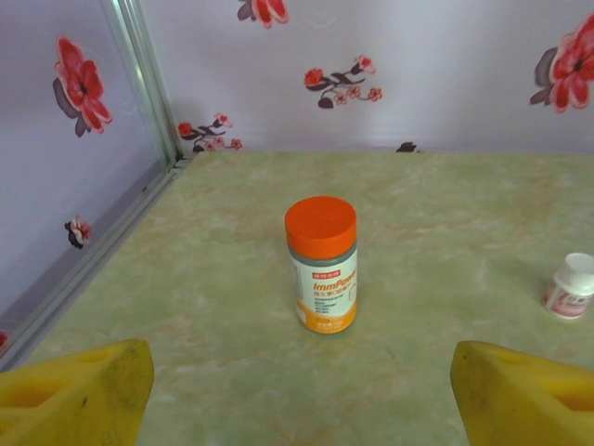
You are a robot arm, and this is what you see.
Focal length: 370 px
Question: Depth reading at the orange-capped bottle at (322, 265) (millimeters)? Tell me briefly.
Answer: Somewhere near 254 millimetres.

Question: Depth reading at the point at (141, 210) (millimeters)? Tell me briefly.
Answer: Somewhere near 513 millimetres.

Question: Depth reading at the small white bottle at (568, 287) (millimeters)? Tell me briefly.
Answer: Somewhere near 283 millimetres.

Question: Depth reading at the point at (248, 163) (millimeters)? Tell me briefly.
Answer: Somewhere near 568 millimetres.

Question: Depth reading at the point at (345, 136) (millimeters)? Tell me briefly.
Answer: Somewhere near 584 millimetres.

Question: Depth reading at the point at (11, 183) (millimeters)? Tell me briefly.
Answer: Somewhere near 390 millimetres.

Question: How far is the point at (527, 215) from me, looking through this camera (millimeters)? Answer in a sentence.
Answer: Its depth is about 409 millimetres.

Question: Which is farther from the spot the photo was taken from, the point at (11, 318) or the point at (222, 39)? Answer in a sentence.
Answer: The point at (222, 39) is deeper.

